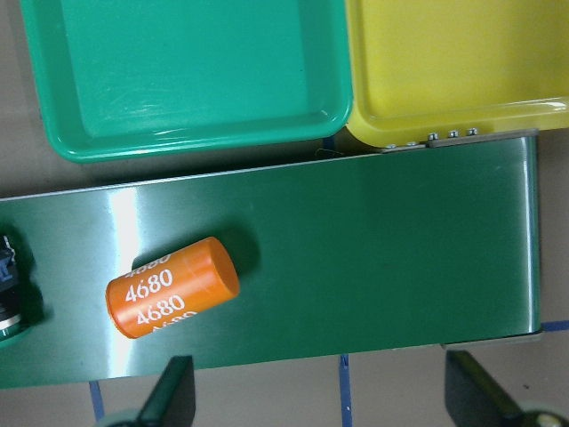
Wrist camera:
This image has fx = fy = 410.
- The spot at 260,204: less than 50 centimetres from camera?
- yes
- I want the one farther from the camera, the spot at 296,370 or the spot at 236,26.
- The farther one is the spot at 296,370.
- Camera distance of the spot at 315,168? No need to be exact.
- Depth: 30 centimetres.
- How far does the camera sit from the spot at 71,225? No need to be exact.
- 30 centimetres from the camera.
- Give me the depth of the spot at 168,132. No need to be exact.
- Roughly 35 centimetres.
